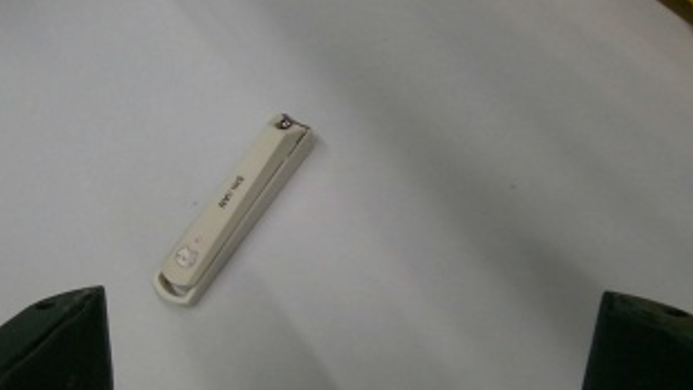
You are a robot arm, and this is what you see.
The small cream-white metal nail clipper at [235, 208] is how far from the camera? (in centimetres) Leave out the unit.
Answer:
15.1
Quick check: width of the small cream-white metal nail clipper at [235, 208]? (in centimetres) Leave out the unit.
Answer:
1.4
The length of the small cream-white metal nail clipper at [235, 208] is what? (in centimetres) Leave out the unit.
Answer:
7.1
